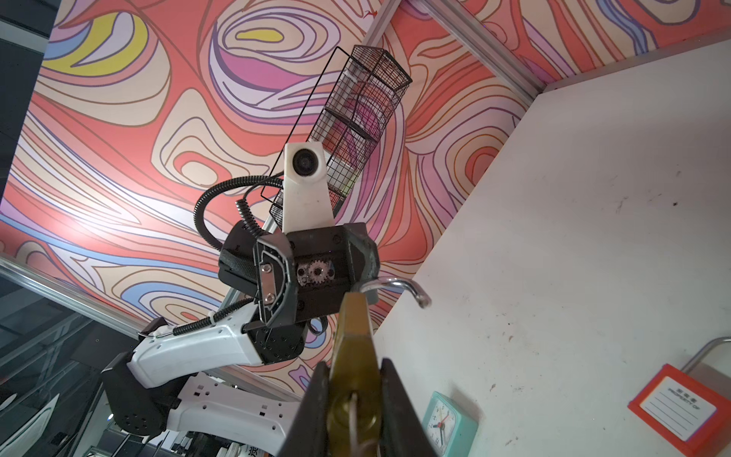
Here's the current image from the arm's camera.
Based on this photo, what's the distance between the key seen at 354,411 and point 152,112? The segment joining the key seen at 354,411 and point 152,112 has a length of 0.74 m.
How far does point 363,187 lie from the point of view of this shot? From the lens, point 363,187 is about 0.66 m away.
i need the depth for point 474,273 The depth of point 474,273 is 0.46 m.
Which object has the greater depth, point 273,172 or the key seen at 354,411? Ranking point 273,172 and the key seen at 354,411 by depth, the farther comes out as point 273,172.
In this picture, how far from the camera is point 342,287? Point 342,287 has a depth from the camera of 0.21 m.
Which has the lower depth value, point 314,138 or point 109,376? Between point 314,138 and point 109,376, the lens is nearest to point 109,376.
